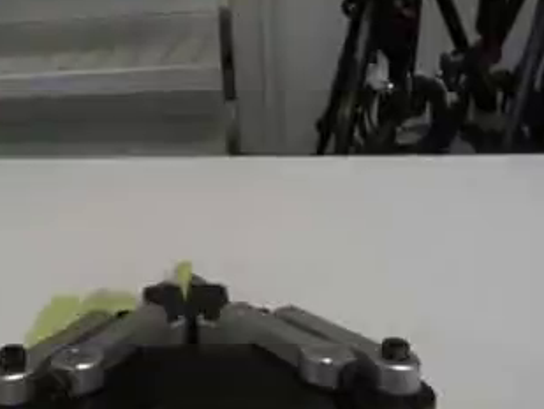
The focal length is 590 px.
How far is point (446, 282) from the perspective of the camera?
0.331 meters

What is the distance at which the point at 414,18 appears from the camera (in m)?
0.870

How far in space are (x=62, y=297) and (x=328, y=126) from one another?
39.70 inches

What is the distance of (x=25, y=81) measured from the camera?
919mm

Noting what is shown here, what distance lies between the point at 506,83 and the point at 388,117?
0.219m

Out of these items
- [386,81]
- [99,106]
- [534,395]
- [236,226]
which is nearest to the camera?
[534,395]

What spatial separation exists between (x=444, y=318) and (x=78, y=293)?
0.640ft

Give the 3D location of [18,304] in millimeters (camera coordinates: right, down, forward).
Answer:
(-145, 58, 319)

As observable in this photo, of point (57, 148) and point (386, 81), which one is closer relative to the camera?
point (386, 81)

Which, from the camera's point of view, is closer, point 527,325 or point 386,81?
point 527,325

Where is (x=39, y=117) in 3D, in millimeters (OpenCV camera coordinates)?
(-550, -205, 1305)

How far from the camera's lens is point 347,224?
1.259 ft

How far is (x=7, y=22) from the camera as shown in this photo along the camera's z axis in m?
1.250

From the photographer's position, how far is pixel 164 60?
94.1 centimetres

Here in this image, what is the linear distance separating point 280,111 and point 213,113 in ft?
0.717

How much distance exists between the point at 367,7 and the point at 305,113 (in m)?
0.506

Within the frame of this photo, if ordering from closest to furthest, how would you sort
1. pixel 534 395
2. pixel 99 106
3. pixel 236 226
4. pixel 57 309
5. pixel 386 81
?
pixel 534 395, pixel 57 309, pixel 236 226, pixel 386 81, pixel 99 106

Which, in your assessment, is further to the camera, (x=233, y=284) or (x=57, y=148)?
(x=57, y=148)

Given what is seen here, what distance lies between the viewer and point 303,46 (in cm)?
136.8

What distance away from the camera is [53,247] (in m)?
0.369

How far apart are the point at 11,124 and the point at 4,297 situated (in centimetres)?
112.8

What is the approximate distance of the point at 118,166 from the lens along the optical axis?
47.0cm

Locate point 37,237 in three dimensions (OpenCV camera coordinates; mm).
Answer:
(-160, 23, 380)
